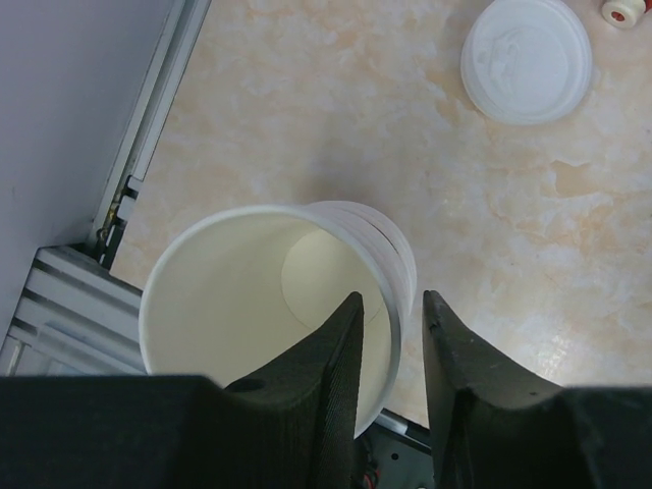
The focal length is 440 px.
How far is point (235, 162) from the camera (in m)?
0.368
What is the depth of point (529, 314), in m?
0.365
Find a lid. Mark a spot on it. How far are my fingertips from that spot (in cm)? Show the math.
Where the fingertips would meet: at (392, 302), depth ≈ 14.9 cm
Lid: at (527, 50), depth ≈ 31.8 cm
Ahead = object depth − fingertip depth = 31.8 − 14.9 = 16.9 cm
Right of the fingertips ≈ 9.8 cm
Down from the fingertips ≈ -16.0 cm
Distance = √(ahead² + right² + down²) = √(16.9² + 9.8² + (-16.0)²) = 25.3 cm
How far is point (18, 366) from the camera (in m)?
0.399
